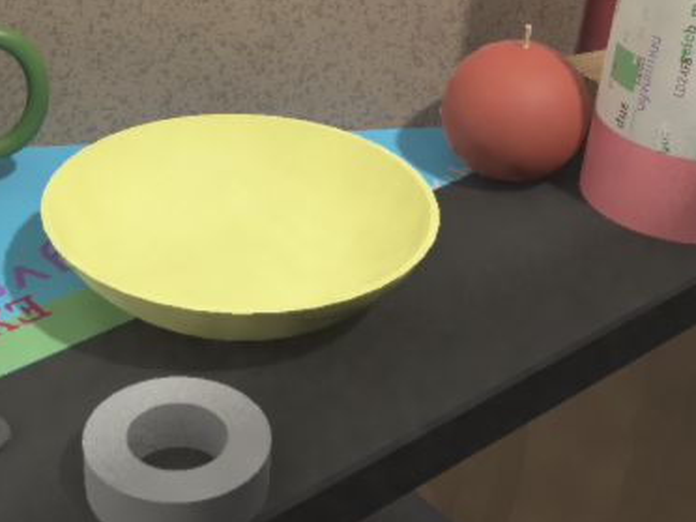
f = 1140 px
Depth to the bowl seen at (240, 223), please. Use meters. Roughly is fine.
about 0.49 m
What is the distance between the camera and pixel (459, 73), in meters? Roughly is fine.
about 0.53 m
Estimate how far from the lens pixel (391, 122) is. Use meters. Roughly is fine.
about 0.59 m
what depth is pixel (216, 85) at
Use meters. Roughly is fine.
about 0.55 m
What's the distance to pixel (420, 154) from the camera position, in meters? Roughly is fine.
about 0.57 m
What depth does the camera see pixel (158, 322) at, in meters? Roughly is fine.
about 0.40 m
